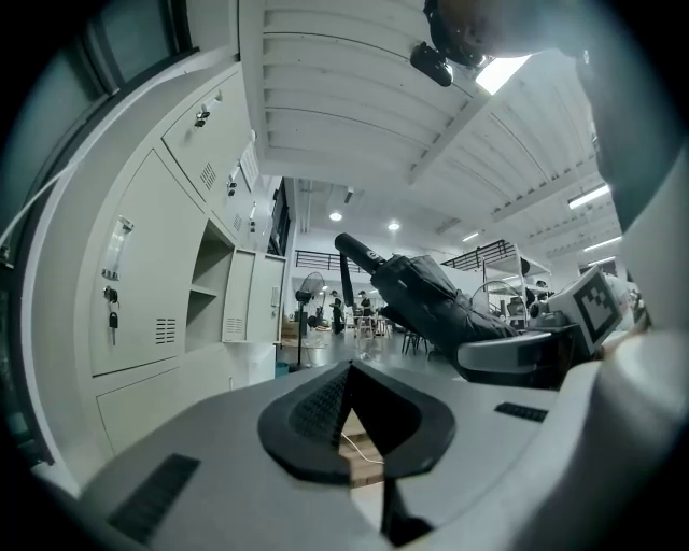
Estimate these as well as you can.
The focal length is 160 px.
**depth from camera for the surface at x=318, y=228
A rough figure will do. Tell me briefly.**
Around 6.4 m.

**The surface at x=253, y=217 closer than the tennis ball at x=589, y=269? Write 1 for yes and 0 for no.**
I can't tell, because I don't see any tennis ball.

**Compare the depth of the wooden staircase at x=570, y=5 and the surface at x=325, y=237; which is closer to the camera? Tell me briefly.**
I don't see any wooden staircase in this image.

**Roughly how far is the surface at x=322, y=251 from the umbrella at x=431, y=302 in the actual scene? A rough figure will do. Tell me briefly.**
6.3 m

